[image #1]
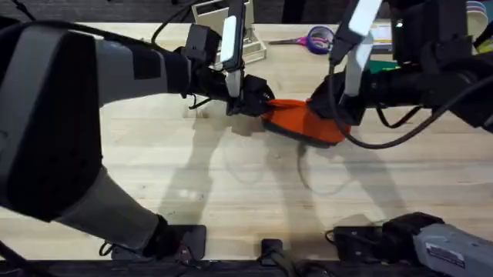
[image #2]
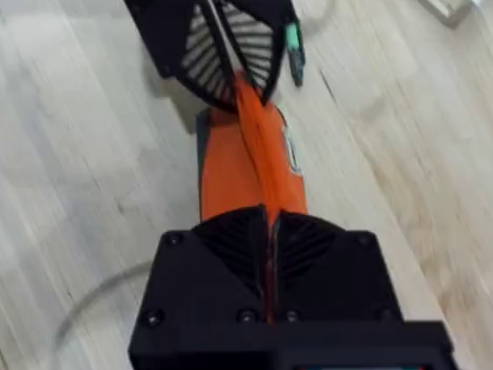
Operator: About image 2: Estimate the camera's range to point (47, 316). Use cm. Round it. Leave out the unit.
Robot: 31
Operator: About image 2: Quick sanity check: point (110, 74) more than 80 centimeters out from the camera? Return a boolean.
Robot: False
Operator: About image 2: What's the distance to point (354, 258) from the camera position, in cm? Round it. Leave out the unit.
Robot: 14
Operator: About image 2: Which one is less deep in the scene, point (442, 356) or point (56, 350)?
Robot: point (442, 356)
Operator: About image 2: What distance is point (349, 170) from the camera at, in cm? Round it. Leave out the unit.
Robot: 35
